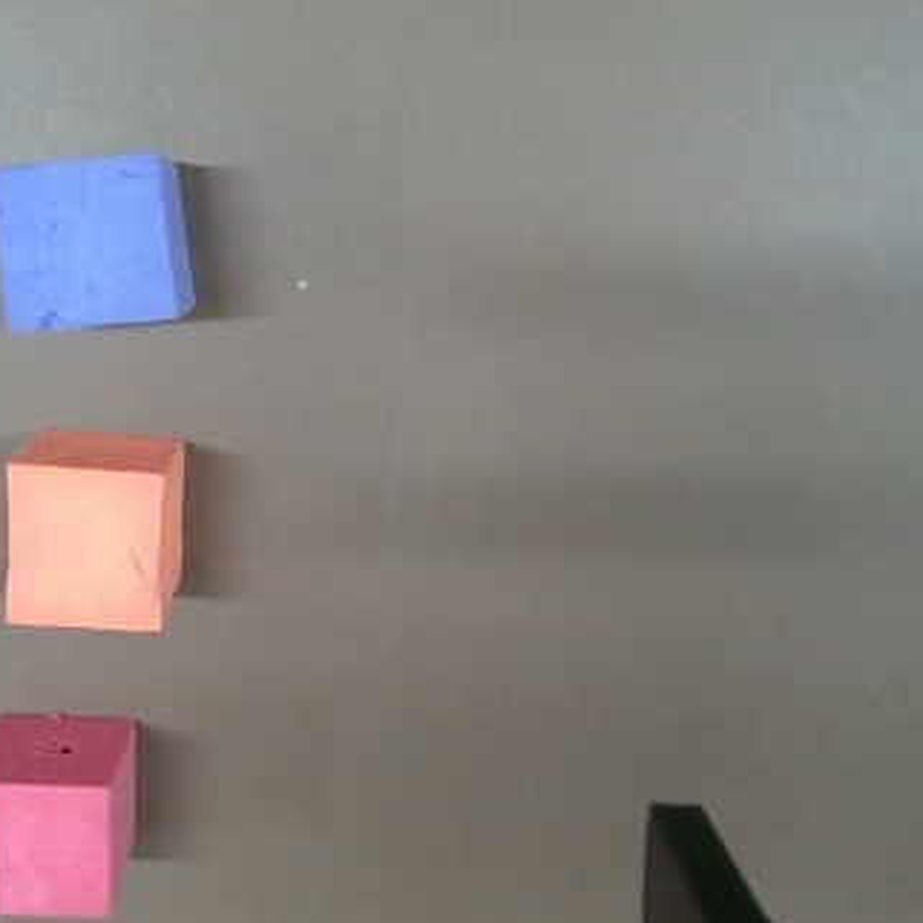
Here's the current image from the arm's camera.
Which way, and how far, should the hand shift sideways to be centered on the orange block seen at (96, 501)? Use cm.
My estimate is 9.9 cm left.
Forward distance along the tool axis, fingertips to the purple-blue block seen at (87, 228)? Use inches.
Estimated 9.5 in.
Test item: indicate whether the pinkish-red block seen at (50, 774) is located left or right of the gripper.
It's left for the pinkish-red block seen at (50, 774).
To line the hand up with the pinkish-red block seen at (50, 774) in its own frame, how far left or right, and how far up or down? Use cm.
It's 12.6 cm left and 9.5 cm down.
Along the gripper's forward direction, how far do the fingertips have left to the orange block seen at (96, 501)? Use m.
Still 0.252 m.
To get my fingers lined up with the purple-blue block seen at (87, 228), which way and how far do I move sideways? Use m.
Probably 0.097 m left.
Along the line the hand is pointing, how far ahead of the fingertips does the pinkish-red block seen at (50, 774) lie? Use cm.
27.4 cm from the fingertips.
